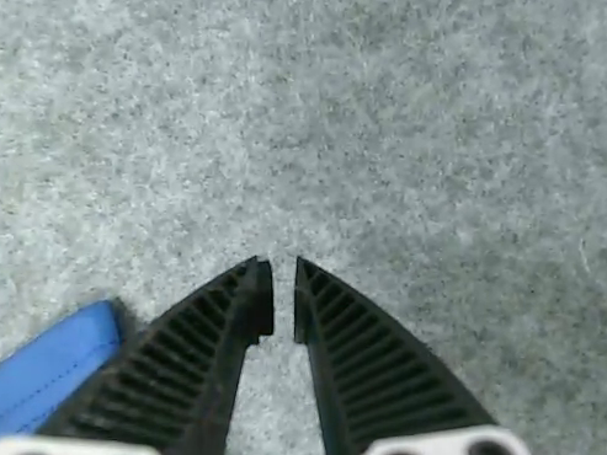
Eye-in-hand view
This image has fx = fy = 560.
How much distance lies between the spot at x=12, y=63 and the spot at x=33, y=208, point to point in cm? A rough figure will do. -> 4
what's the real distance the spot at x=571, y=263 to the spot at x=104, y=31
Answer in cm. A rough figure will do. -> 13
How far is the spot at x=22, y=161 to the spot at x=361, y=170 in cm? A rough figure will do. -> 9
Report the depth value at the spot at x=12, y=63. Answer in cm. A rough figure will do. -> 15
